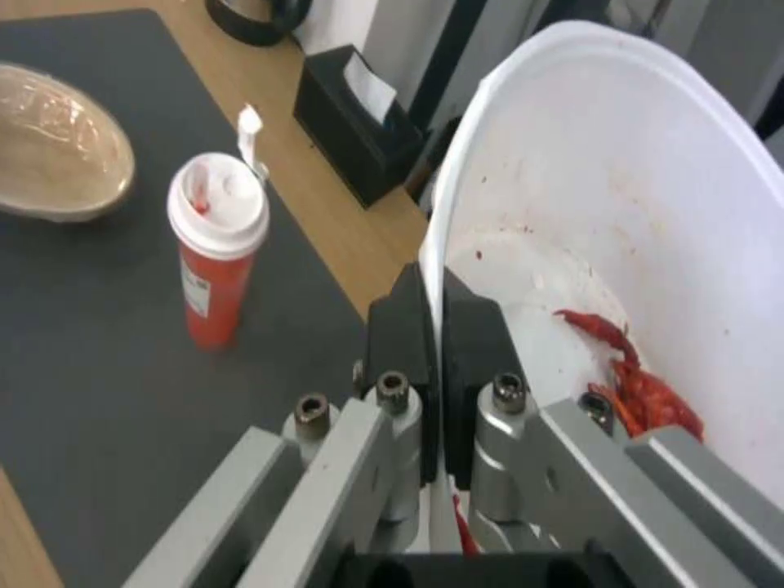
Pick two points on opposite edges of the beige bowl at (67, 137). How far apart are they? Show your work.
True size ≈ 15.4 cm
Opposite edges: (67, 84), (67, 222)
Apparent size = 222 - 84 = 138 px
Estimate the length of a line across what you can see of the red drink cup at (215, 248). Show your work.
True size ≈ 8.1 cm
Opposite edges: (178, 255), (264, 240)
Apparent size = sqrt((264 - 178)^2 + (255 - 240)^2) = 87 px
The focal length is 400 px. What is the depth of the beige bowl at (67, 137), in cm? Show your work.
Distance from the camera = focal length * true size / apparent size = 400 * 15.4 / 138 = 44.6 cm
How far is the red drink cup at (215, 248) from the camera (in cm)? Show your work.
Distance from the camera = focal length * true size / apparent size = 400 * 8.1 / 87 = 37.2 cm
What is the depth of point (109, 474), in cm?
40.2
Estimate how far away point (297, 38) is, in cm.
84.2
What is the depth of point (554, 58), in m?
0.16
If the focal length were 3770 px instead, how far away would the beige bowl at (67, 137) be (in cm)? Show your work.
Distance from the camera = focal length * true size / apparent size = 3770 * 15.4 / 138 = 420.7 cm
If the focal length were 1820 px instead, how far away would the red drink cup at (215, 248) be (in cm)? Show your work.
Distance from the camera = focal length * true size / apparent size = 1820 * 8.1 / 87 = 169.4 cm
